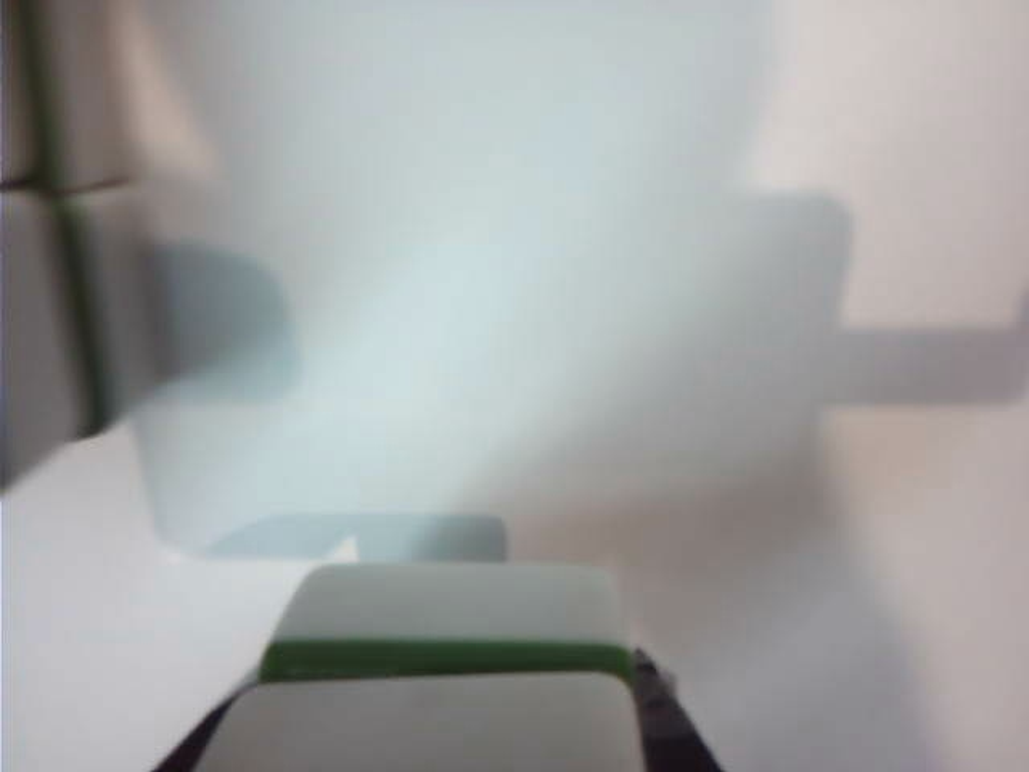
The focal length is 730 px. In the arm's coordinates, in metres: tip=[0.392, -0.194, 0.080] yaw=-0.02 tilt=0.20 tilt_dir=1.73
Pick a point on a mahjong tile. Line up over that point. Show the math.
Mahjong tile: at (442, 700)
Going straight down, the gripper lands at: (487, 525)
Gap right in the image ≈ 0.001 m
Gap up in the image ≈ 0.011 m (measured in the arm's xy plane; from this camera angle, the point appears below the landing spot)
Image right, in the arm's axes = (cos(yaw), sin(yaw)) = (cos(-0.02), sin(-0.02)) = (1.000, -0.020)
Image up, in the arm's axes = (-sin(yaw), cos(yaw)) = (0.020, 1.000)
Move = gap right × image right + gap up × image up = 0.001 × (1.000, -0.020) + 0.011 × (0.020, 1.000) = (0.001, 0.011) m
Target = tip + move = (0.392, -0.194) + (0.001, 0.011) = (0.393, -0.183) m
Distance to move = √(0.001² + 0.011²) = 0.011 m
Lined up before moving (within 0.02 m)? 0.011 < 0.02, so yes
